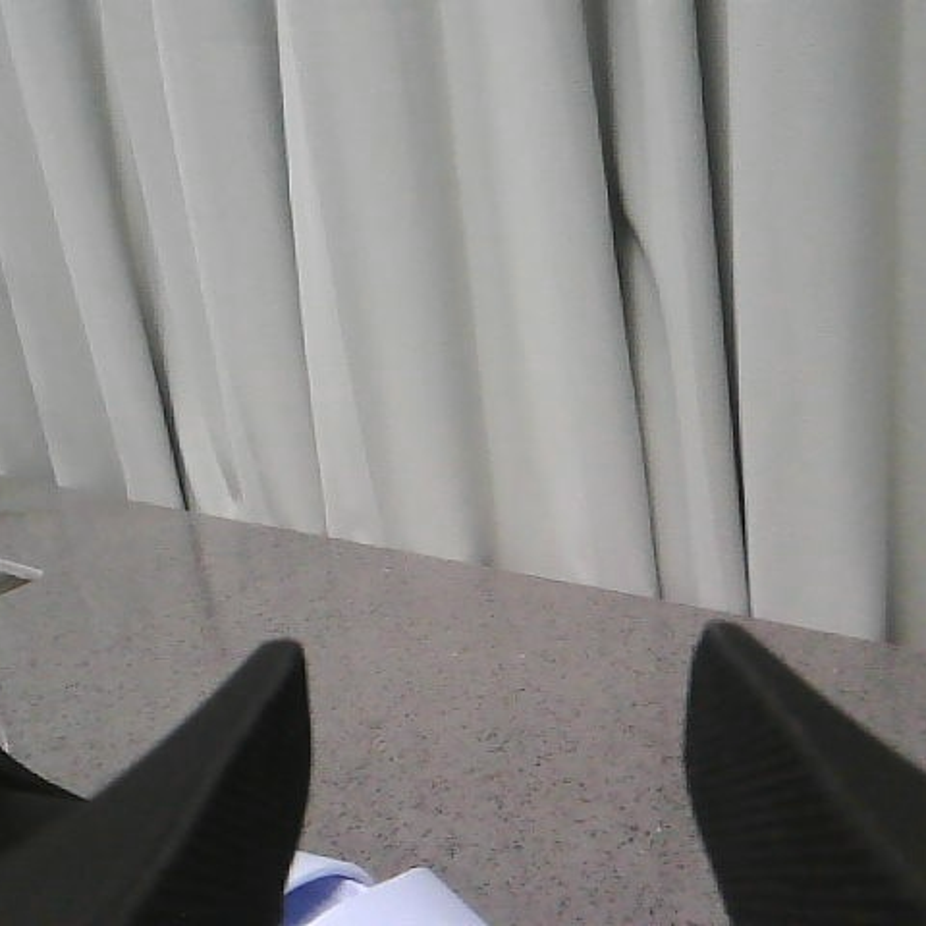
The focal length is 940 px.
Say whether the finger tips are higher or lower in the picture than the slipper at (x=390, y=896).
Higher
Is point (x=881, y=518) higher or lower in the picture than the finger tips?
Higher
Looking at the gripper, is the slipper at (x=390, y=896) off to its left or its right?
Left
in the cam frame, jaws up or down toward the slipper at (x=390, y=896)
Down
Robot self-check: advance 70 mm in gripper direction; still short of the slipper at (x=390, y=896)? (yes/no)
Yes
